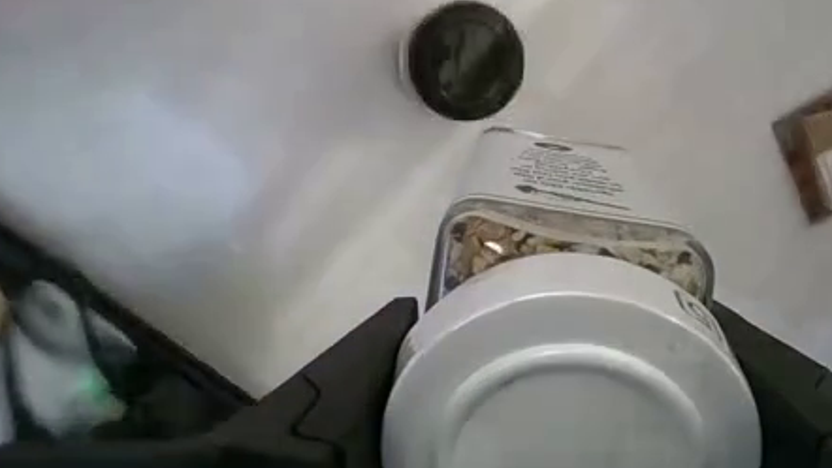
Q1. For a two-finger grasp, how wide is the black-lidded jar @ (467, 59), in millimeters? Digits only.
A1. 45

Q2. which is deeper the white-lidded spice jar @ (569, 425) or the black-lidded jar @ (467, 59)
A2. black-lidded jar

